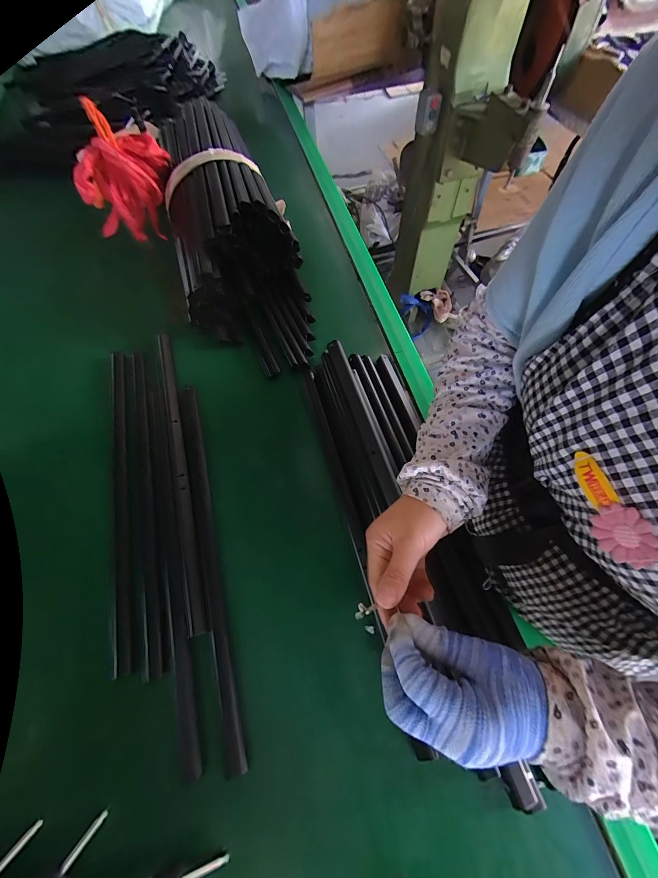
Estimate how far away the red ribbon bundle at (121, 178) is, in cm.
66.7
